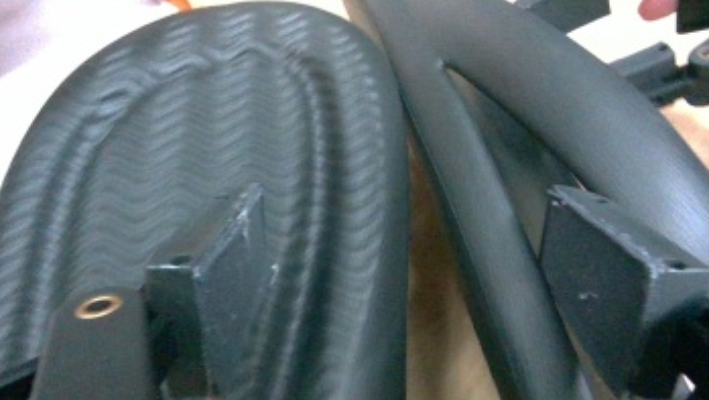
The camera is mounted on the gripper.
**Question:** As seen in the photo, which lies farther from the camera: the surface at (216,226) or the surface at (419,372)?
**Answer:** the surface at (419,372)

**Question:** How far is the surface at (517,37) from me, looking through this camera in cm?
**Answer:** approximately 12.7 centimetres

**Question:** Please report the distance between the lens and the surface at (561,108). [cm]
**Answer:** approximately 11.7 centimetres

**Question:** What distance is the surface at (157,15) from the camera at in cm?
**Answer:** approximately 24.5 centimetres

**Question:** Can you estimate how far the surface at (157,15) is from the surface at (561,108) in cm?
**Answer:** approximately 22.2 centimetres

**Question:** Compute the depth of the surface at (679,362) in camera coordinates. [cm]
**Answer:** approximately 6.6 centimetres

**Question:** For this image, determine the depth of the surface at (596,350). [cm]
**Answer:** approximately 7.7 centimetres

